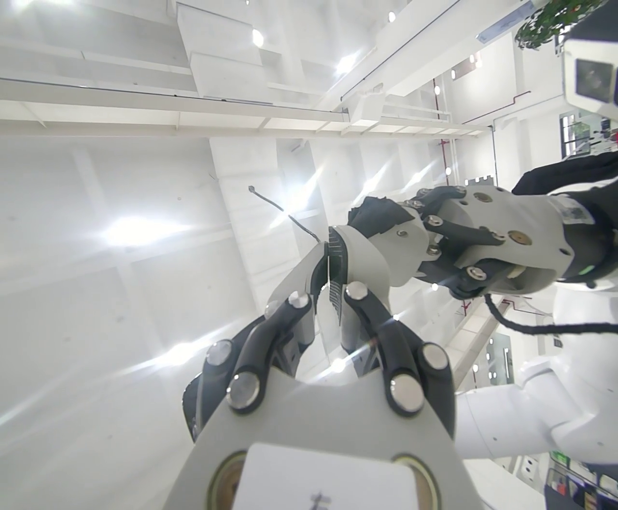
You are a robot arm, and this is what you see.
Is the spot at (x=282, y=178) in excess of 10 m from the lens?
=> Nope.
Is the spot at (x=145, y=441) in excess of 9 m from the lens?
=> Nope.
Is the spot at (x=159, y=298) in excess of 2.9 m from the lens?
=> Yep.
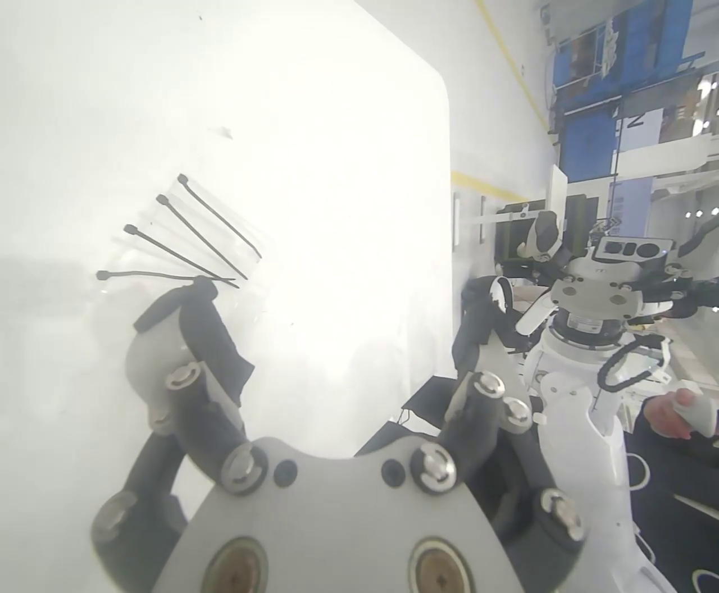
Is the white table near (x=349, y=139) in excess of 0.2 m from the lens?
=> Yep.
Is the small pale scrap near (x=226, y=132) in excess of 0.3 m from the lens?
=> Nope.
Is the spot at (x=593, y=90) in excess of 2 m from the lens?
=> Yep.
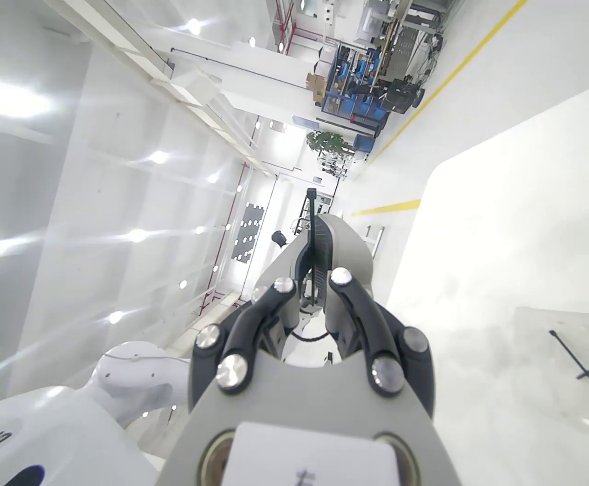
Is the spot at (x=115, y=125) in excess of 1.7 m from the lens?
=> Yep.
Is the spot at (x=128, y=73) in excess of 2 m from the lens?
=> Yep.
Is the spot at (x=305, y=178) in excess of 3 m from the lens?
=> Yep.
